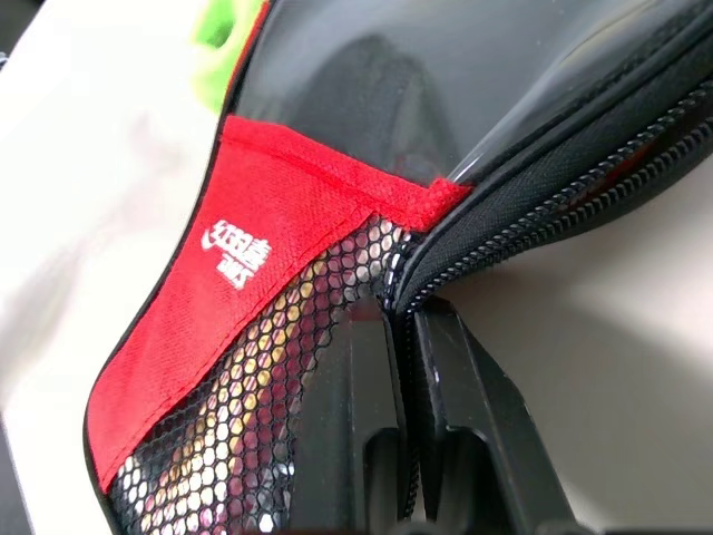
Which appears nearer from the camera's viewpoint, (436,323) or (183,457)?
(436,323)

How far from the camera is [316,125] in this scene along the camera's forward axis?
0.123 m

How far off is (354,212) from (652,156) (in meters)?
0.058

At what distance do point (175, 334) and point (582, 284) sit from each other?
114mm

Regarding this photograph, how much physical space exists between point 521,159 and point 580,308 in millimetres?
41

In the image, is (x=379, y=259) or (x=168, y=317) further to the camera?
(x=168, y=317)

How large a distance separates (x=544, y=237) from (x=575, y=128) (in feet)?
0.061

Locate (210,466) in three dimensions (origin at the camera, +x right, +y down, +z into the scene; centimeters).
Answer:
(-3.5, 4.9, 10.8)

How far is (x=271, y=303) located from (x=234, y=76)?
0.326 feet

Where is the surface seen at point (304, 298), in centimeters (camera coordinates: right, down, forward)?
(-1.1, 0.7, 10.5)

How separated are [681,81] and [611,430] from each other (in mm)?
63

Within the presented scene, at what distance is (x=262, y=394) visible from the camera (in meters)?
0.104

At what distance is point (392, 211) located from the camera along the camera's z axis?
9.4 cm

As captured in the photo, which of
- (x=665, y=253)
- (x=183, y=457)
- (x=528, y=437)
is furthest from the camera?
(x=183, y=457)

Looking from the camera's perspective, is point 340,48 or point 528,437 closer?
point 528,437

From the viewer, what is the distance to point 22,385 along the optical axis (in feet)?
0.762

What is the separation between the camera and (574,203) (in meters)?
0.073

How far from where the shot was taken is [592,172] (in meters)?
0.068

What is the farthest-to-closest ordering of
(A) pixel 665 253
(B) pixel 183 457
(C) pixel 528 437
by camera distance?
(B) pixel 183 457 > (A) pixel 665 253 > (C) pixel 528 437

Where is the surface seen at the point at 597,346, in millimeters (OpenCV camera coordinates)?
(51, 16, 90)

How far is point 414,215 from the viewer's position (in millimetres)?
88

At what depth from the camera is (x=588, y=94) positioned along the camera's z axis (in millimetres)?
68

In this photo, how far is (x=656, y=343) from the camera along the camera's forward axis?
0.281 ft
